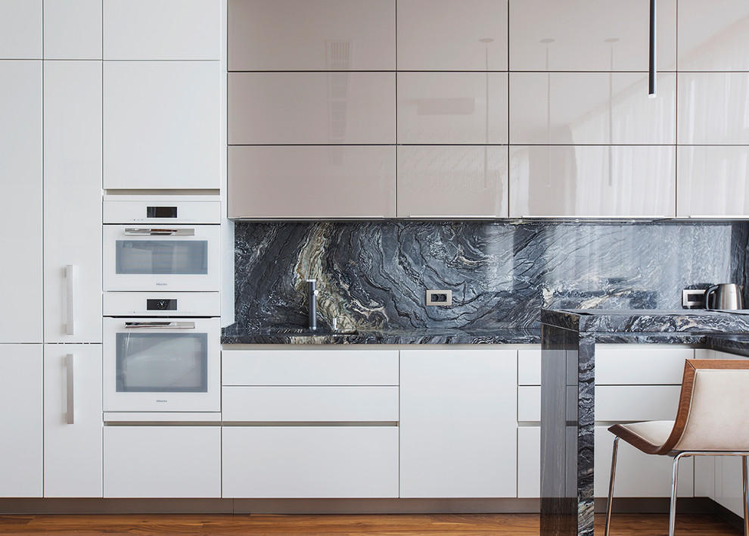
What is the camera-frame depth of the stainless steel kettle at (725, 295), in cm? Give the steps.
Edges: (704, 297), (741, 297)
Physical span across the view ≈ 20.1 cm
Span in pixels = 741 − 704 = 37 px
Focal length ≈ 530 px
Distance from the camera = focal length × physical span ÷ span in pixels = 530 × 20.1 ÷ 37 = 287.9 cm
